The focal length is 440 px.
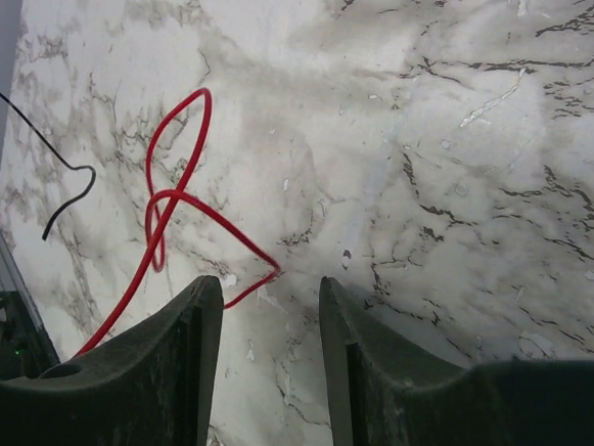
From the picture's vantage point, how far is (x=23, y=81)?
1.510 ft

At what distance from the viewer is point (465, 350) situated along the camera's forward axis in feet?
0.393

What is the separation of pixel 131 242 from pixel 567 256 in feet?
0.750

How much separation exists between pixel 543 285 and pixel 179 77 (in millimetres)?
195

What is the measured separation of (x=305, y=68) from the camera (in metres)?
0.167

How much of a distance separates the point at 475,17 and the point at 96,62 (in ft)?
0.917

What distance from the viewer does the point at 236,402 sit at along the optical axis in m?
0.187

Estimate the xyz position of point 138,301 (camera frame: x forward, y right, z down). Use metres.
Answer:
(0.254, -0.092, 0.046)

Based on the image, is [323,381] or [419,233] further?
[323,381]

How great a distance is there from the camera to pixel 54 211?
36.9 centimetres

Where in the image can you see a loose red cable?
(174,197)

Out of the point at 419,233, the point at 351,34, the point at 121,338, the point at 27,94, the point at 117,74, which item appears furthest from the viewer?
the point at 27,94

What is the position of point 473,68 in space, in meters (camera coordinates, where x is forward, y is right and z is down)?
(0.122, 0.048, -0.042)

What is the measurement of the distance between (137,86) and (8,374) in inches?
10.66

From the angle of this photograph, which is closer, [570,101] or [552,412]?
[552,412]

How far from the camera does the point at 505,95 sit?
0.379ft

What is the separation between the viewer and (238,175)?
19.3 cm

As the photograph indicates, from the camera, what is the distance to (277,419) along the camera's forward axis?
16.9cm

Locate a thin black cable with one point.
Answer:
[93, 175]
